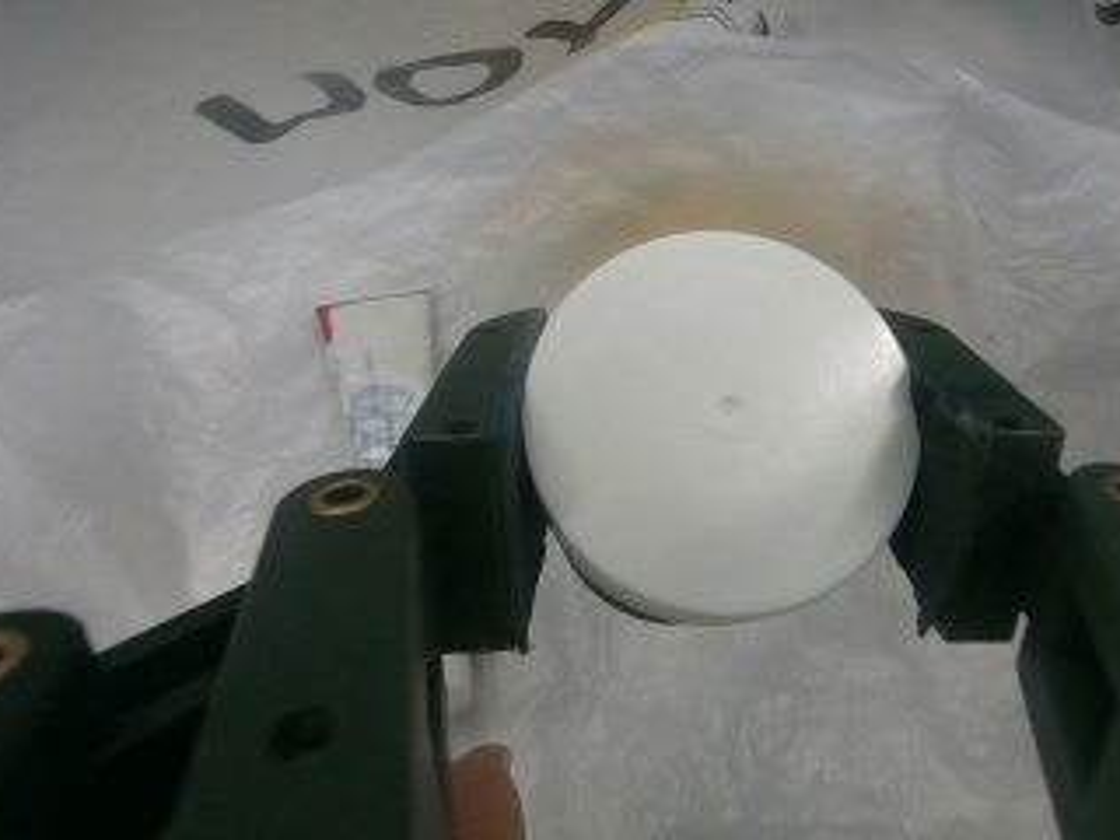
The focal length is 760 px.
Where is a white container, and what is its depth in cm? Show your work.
Location: (715, 411)
Edge pixels: (526, 456), (907, 396)
Span in pixels = √((907 − 526)² + (456 − 396)²) = 386 px
Actual span ≈ 3.7 cm
Depth = focal length × actual span / span in pixels = 760 × 3.7 / 386 = 7.3 cm
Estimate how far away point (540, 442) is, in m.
0.071
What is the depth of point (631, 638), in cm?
17.2
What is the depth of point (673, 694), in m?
0.165
